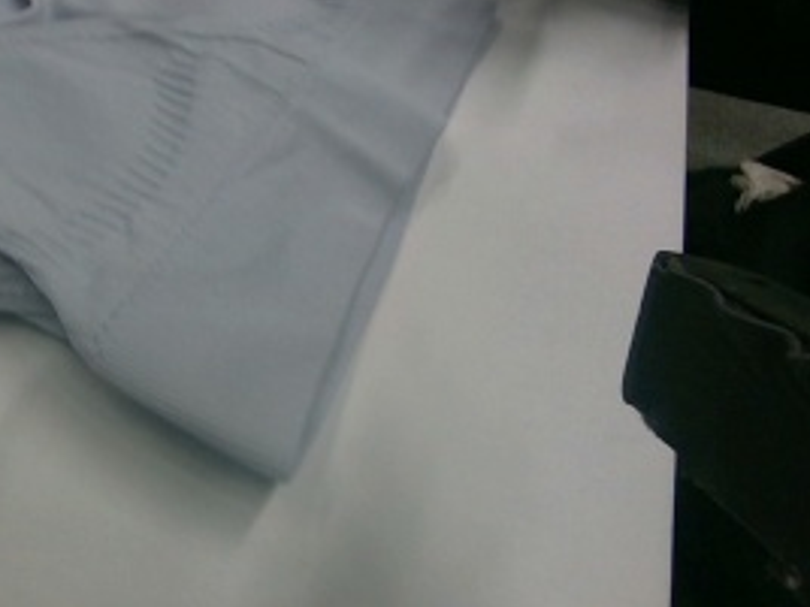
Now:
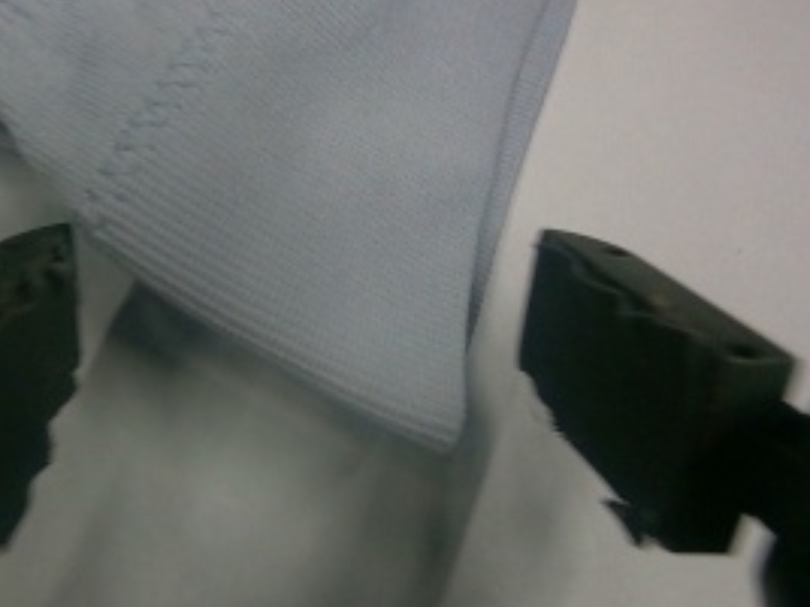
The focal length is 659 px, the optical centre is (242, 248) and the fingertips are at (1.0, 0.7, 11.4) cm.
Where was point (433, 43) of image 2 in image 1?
[299, 271]
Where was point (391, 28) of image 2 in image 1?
[272, 262]
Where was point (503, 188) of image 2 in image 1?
[344, 352]
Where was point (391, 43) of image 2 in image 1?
[271, 270]
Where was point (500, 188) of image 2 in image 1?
[342, 352]
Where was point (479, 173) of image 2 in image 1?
[325, 340]
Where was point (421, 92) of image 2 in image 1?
[294, 302]
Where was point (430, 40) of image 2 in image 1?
[297, 269]
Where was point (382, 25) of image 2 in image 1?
[266, 261]
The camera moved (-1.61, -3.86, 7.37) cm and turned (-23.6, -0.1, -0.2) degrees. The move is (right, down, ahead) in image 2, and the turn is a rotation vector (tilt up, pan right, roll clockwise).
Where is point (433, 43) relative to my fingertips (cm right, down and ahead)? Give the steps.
Match in image 1: (299, 271)
Lens distortion: small
Corrected for the turn = (299, 271) rotated by (23.6, 0.1, 0.2) degrees = (305, -13)
Shift in x = 305 - 433 = -128 px
Pixels from centre = 305 - 242 = 63 px
Depth = (focal length * move right - pixels from centre * move ahead) / shift = (659 * (-1.61) - 63 * 7.37) / (-128) = (-1060.99 - 464.31) / (-128) = -1525.3 / (-128) = 11.9 cm
Right of the camera = (x - centre x) * depth / focal length = (433 - 242) * 11.9 / 659 = 3.4 cm
Down from the camera = (y - centre y) * depth / focal length = (43 - 248) * 11.9 / 659 = -3.7 cm
From the fingertips = (right, down, depth) - fingertips = (3.4, -3.7, 11.9) - (1.0, 0.7, 11.4) = (2.4, -4.4, 0.5) cm
Between the fingers? no
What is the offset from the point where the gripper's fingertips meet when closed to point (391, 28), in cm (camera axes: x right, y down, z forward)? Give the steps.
Match in image 1: (272, 262)
Lens distortion: small
Corrected for the turn = (272, 262) rotated by (23.6, 0.1, 0.2) degrees = (276, -23)
Shift in x = 276 - 391 = -115 px
Pixels from centre = 276 - 242 = 34 px
Depth = (focal length * move right - pixels from centre * move ahead) / shift = (659 * (-1.61) - 34 * 7.37) / (-115) = (-1060.99 - 250.58) / (-115) = -1311.57 / (-115) = 11.4 cm
Right of the camera = (x - centre x) * depth / focal length = (391 - 242) * 11.4 / 659 = 2.6 cm
Down from the camera = (y - centre y) * depth / focal length = (28 - 248) * 11.4 / 659 = -3.8 cm
From the fingertips = (right, down, depth) - fingertips = (2.6, -3.8, 11.4) - (1.0, 0.7, 11.4) = (1.6, -4.5, 0.0) cm
Between the fingers? no
